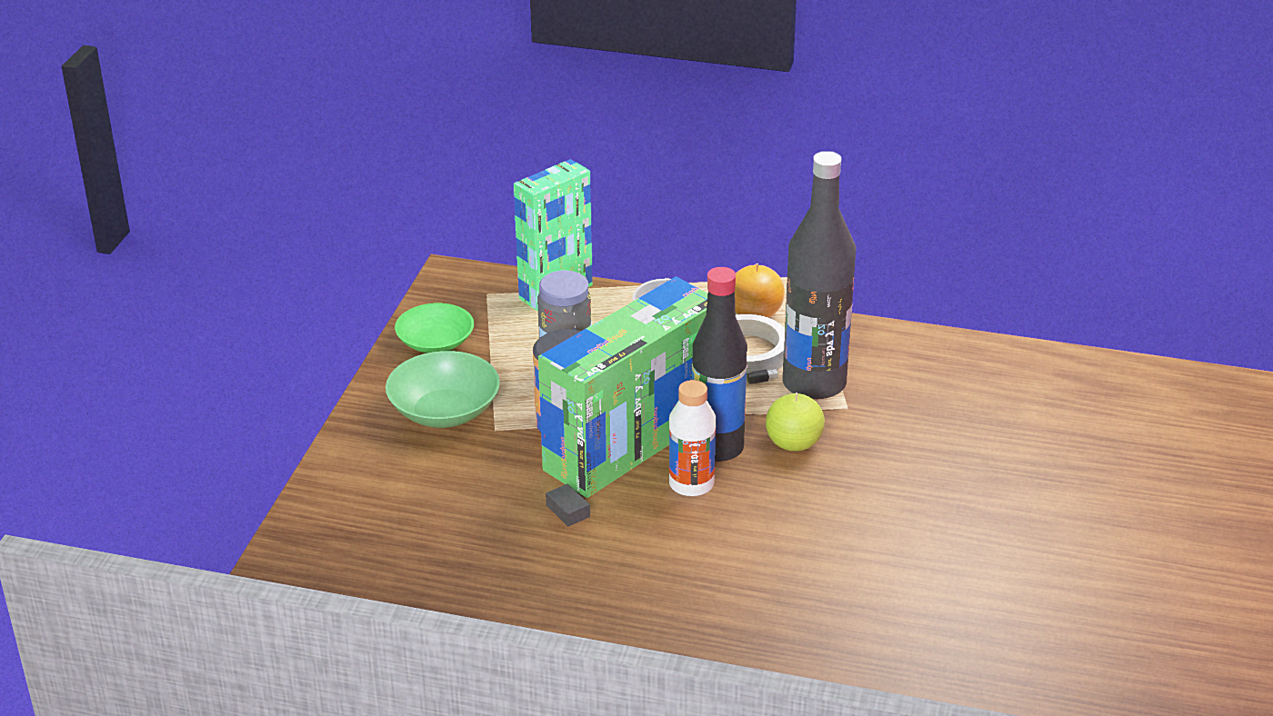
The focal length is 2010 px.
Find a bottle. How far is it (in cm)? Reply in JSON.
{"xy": [723, 363], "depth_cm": 217.5}
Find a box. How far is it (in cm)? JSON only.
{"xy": [552, 226], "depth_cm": 244.1}
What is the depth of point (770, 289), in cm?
243.6
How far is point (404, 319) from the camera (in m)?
2.447
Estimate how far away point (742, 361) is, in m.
2.187
